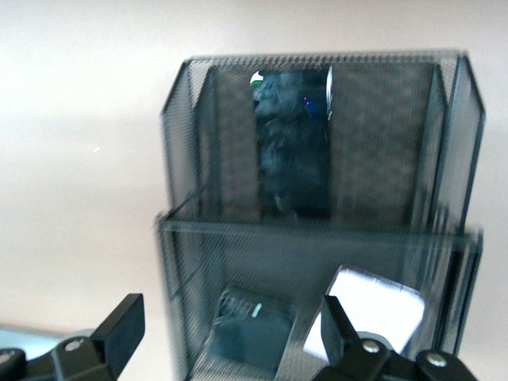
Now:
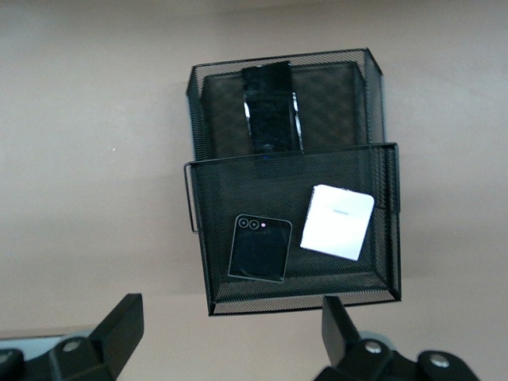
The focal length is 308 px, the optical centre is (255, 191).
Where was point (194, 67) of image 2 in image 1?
[185, 63]
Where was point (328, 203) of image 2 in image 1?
[353, 302]
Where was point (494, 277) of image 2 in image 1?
out of view
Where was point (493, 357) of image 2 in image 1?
out of view
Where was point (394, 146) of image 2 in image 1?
[478, 240]
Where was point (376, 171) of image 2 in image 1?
[438, 250]
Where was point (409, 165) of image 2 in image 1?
[489, 222]
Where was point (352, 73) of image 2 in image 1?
[430, 82]
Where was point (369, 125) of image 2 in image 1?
[441, 174]
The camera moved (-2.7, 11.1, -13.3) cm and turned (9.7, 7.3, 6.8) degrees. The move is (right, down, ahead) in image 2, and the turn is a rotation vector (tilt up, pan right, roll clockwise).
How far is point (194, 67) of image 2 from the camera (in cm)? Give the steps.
Match in image 1: (185, 63)
Lens distortion: small
Corrected for the turn = (185, 63) rotated by (-9.7, -7.3, -6.8) degrees = (135, 128)
Shift in y = 128 − 67 = 61 px
Pixels from centre = 128 − 191 = -63 px
Depth = (focal length × move down − pixels from centre × move ahead) / shift = (308 × 11.1 − (-63) × (-13.3)) / 61 = (3418.8 − 837.9) / 61 = 2580.9 / 61 = 42.3 cm
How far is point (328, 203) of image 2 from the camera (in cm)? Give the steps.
Match in image 1: (353, 302)
Lens distortion: small
Corrected for the turn = (353, 302) rotated by (-9.7, -7.3, -6.8) degrees = (333, 349)
Shift in y = 349 − 203 = 146 px
Pixels from centre = 349 − 191 = 158 px
Depth = (focal length × move down − pixels from centre × move ahead) / shift = (308 × 11.1 − 158 × (-13.3)) / 146 = (3418.8 − (-2101.4)) / 146 = 5520.2 / 146 = 37.8 cm
